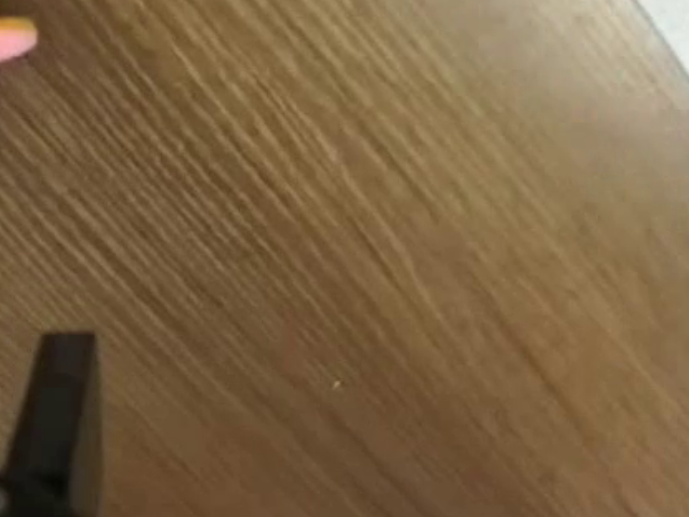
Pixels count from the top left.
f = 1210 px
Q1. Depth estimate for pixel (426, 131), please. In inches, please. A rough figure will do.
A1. 13

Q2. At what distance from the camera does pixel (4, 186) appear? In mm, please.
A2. 326

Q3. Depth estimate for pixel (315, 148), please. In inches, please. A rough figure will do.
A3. 13

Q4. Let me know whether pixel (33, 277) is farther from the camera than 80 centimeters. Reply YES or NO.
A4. NO.

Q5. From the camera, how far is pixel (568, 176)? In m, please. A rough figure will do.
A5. 0.36

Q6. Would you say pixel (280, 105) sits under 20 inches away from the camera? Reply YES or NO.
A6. YES.

